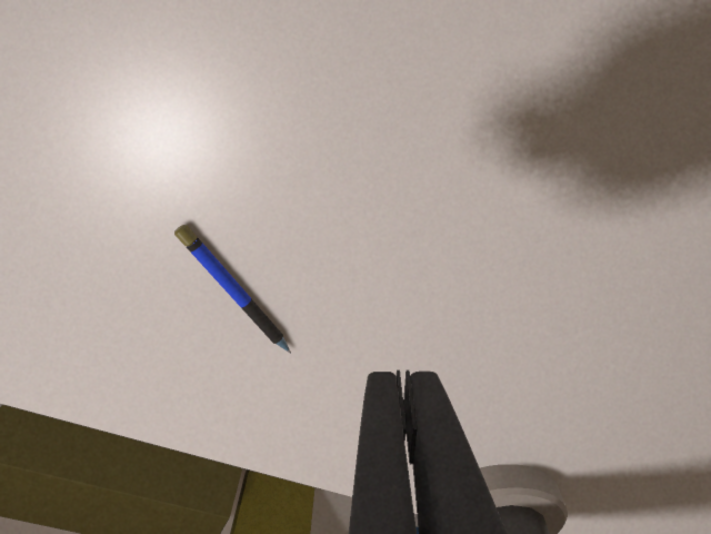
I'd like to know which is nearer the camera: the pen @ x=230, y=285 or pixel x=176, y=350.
Pretty sure it's the pen @ x=230, y=285.
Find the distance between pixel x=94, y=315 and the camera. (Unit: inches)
It's roughly 8.9 inches from the lens.
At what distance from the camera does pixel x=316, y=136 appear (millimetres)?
Pixel x=316, y=136 sits about 172 millimetres away.
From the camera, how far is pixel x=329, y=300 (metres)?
Roughly 0.218 metres from the viewpoint.
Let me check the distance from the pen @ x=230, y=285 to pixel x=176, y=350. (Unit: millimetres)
Around 67 millimetres.
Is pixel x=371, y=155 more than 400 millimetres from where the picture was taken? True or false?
false
